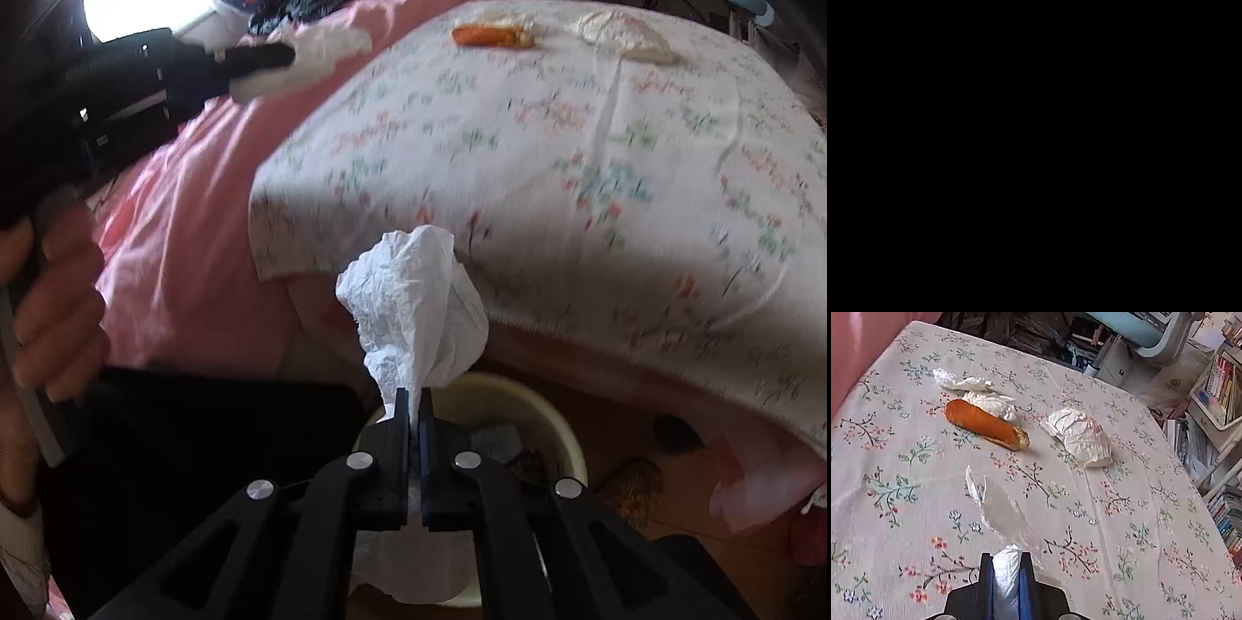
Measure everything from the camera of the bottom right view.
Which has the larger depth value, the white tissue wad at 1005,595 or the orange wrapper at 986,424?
The farther one is the orange wrapper.
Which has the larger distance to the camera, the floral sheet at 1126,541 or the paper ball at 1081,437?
The farther one is the paper ball.
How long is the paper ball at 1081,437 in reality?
It's 9.1 centimetres long.
